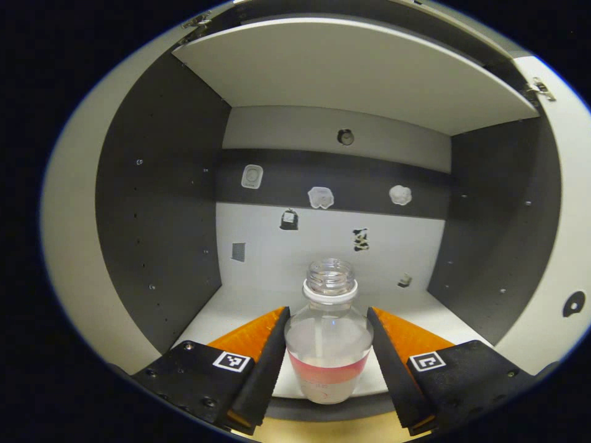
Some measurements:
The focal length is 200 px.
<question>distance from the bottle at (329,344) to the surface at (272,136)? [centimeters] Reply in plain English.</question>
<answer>Measured point to point, the bottle at (329,344) and the surface at (272,136) are 35.3 cm apart.</answer>
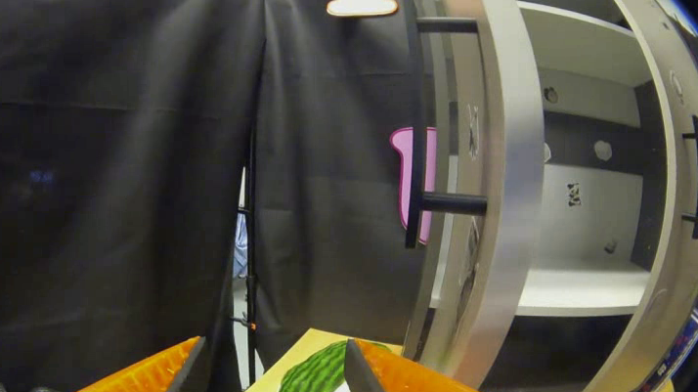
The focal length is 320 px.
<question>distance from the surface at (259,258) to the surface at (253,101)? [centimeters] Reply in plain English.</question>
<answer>Measured point to point, the surface at (259,258) and the surface at (253,101) are 43.6 cm apart.</answer>
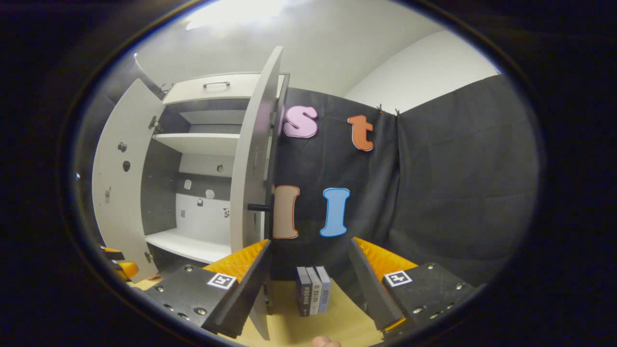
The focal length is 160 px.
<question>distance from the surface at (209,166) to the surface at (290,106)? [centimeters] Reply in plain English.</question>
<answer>Measured point to point, the surface at (209,166) and the surface at (290,106) are 62.8 cm apart.</answer>
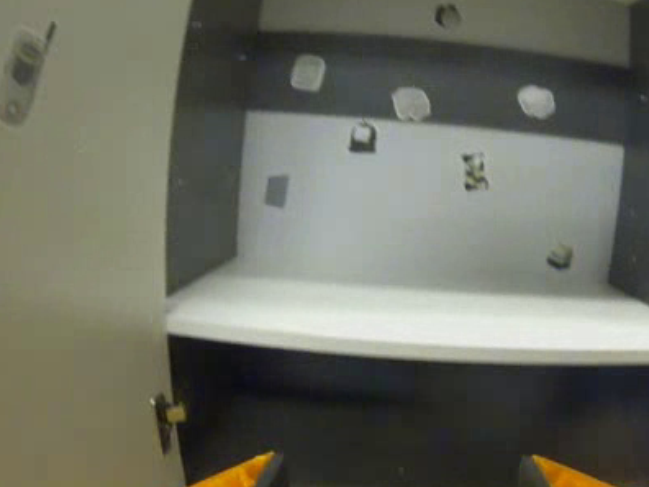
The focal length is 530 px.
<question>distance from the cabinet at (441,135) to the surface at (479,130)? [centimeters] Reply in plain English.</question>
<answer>Measured point to point, the cabinet at (441,135) and the surface at (479,130) are 4.7 cm apart.</answer>
